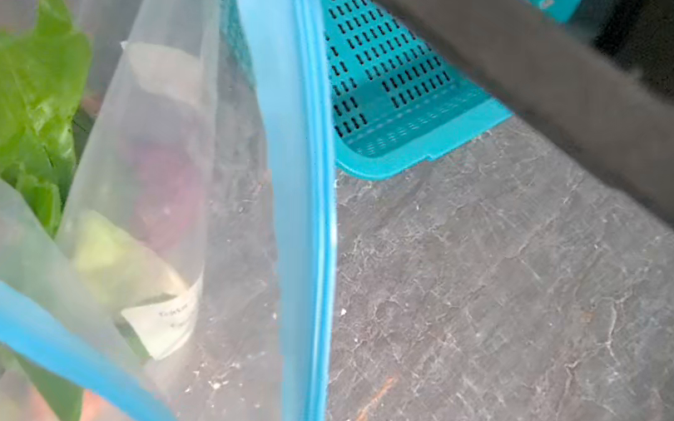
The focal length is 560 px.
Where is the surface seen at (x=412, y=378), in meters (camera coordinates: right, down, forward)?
(0.049, 0.116, 0.447)

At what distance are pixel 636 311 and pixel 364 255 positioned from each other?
25.1cm

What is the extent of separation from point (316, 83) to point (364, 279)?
374 millimetres

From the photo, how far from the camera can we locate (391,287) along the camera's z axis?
461mm

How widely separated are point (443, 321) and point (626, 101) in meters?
0.409

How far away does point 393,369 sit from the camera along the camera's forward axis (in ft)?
1.450

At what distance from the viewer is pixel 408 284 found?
469mm

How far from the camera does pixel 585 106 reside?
7.8 cm

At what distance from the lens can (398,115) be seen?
19.90 inches

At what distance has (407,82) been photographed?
0.525 meters

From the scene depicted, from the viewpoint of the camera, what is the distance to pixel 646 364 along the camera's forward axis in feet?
1.800

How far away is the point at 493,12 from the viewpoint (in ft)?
0.245

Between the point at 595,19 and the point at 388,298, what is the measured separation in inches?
14.57

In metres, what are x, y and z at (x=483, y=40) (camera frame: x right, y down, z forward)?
(0.017, -0.020, 0.076)

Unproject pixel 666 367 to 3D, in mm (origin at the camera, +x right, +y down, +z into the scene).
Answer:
(259, 121, 557)

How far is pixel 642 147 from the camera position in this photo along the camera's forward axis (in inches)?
3.11
